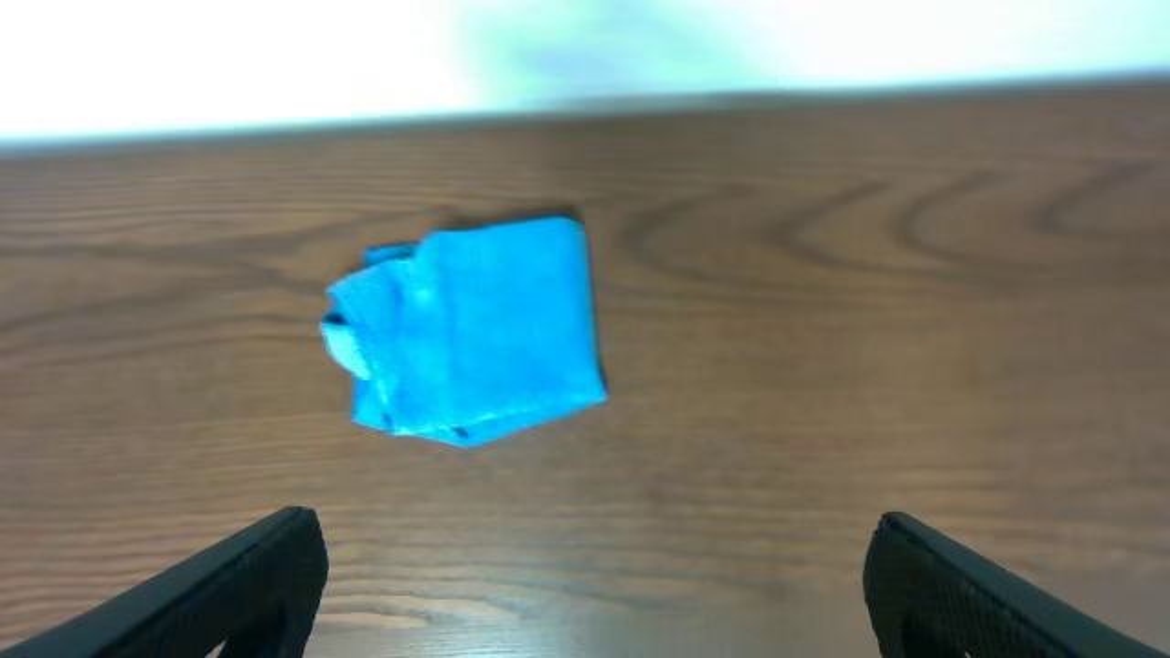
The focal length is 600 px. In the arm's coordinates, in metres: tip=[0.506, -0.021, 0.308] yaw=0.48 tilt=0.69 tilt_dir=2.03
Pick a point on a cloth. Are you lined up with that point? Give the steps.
Cloth: pixel (457, 326)
Going straight down, the gripper lands at: (581, 487)
Gap right in the image ≈ -0.082 m
Gap up in the image ≈ 0.102 m
Image right, in the arm's axes = (cos(yaw), sin(yaw)) = (cos(0.48), sin(0.48)) = (0.887, 0.462)
Image up, in the arm's axes = (-sin(yaw), cos(yaw)) = (-0.462, 0.887)
Move = gap right · image right + gap up · image up = -0.082 · (0.887, 0.462) + 0.102 · (-0.462, 0.887) = (-0.120, 0.053) m
New position = tip + move = (0.506, -0.021) + (-0.120, 0.053) = (0.386, 0.032) m
Distance to move = √((-0.120)² + 0.053²) = 0.131 m
Lined up (within 0.02 m)? 0.131 ≥ 0.02, so no
